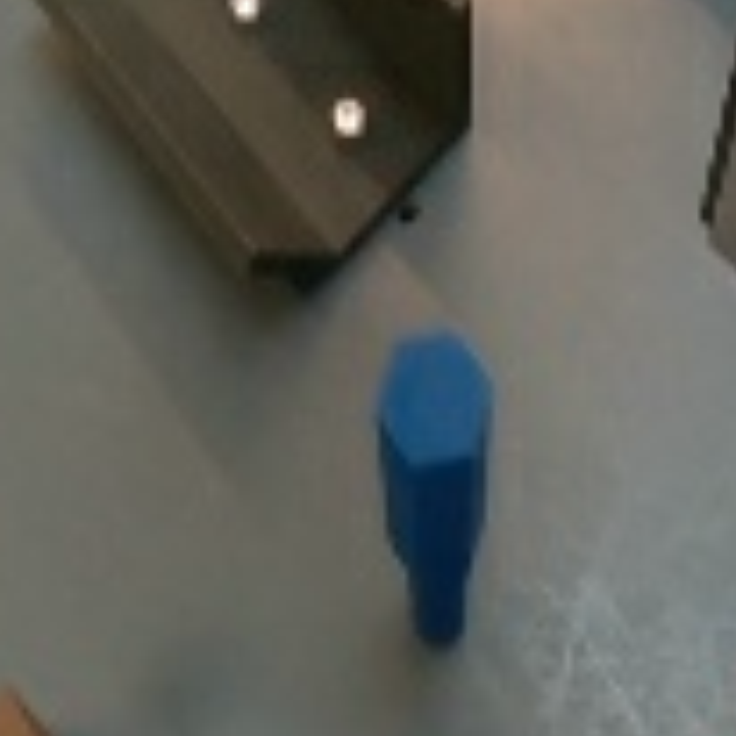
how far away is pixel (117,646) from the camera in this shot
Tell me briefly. Along the camera's viewing axis, pixel (117,646) is 0.306m out.
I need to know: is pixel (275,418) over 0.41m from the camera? No.
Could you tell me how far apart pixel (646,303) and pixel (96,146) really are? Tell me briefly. Going straight from pixel (646,303) to pixel (96,146) covers 0.177m.
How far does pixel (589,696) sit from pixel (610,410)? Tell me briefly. A string stretched from pixel (610,410) to pixel (589,696) would measure 0.061m.
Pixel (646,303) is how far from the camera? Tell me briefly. The depth of pixel (646,303) is 0.328m.
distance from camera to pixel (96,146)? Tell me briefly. The camera sees pixel (96,146) at a depth of 0.361m.
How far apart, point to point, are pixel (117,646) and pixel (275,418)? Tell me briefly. Pixel (117,646) and pixel (275,418) sit about 0.062m from each other.
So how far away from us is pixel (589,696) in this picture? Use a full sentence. The distance from the camera to pixel (589,696) comes out to 0.292m.
